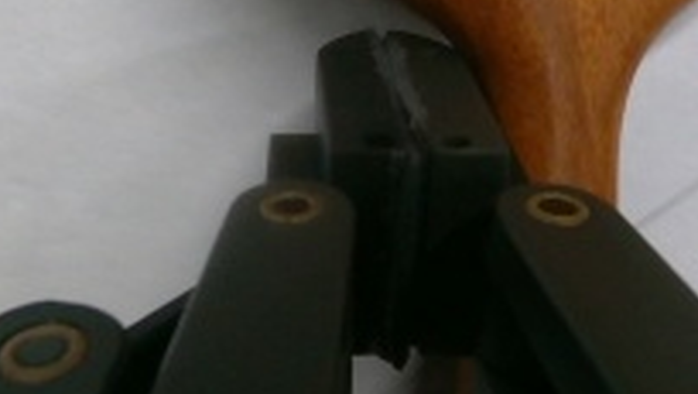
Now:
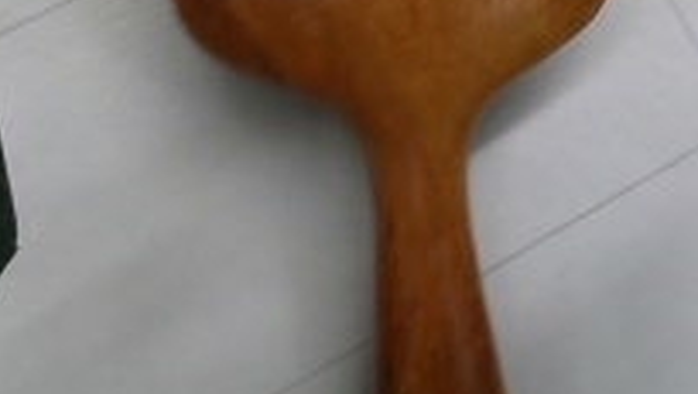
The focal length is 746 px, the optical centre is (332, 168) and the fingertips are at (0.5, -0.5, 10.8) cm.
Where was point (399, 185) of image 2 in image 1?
[537, 137]
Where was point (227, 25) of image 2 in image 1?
out of view
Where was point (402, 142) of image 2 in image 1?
[551, 75]
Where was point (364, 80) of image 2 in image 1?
out of view
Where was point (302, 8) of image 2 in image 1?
out of view
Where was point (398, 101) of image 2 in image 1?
[556, 13]
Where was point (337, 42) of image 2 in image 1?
out of view
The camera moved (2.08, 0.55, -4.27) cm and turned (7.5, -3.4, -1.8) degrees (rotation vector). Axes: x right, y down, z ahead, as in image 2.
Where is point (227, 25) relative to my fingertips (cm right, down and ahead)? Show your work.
Same point in image 1: out of view, so can't triangulate
Depth ≈ 12.7 cm
Right of the camera = (x - centre x) · depth / focal length = (227 - 332) · 12.7 / 746 = -1.8 cm
Down from the camera = (y - centre y) · depth / focal length = (25 - 168) · 12.7 / 746 = -2.4 cm
Offset = (right, down, depth) - fingertips = (-1.8, -2.4, 12.7) - (0.5, -0.5, 10.8) = (-2.3, -1.9, 1.9) cm
Would closing now pinch that exact spot? no
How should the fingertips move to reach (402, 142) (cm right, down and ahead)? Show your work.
Same point in image 1: (551, 75)
Lens distortion: small
With the camera's turn undone = (551, 75) rotated by (-7.5, 3.4, 1.8) degrees = (600, 180)
Parallax in x = 600 - 402 = 198 px
Pixels from centre = 600 - 332 = 268 px
Depth = (focal length · move right - pixels from centre · move ahead) / parallax = (746 · 2.08 - 268 · (-4.27)) / 198 = (1551.68 - (-1144.36)) / 198 = 2696.04 / 198 = 13.6 cm
Right of the camera = (x - centre x) · depth / focal length = (402 - 332) · 13.6 / 746 = 1.3 cm
Down from the camera = (y - centre y) · depth / focal length = (142 - 168) · 13.6 / 746 = -0.5 cm
Offset = (right, down, depth) - fingertips = (1.3, -0.5, 13.6) - (0.5, -0.5, 10.8) = (0.8, 0.0, 2.8) cm
Would closing now pinch that exact spot? no
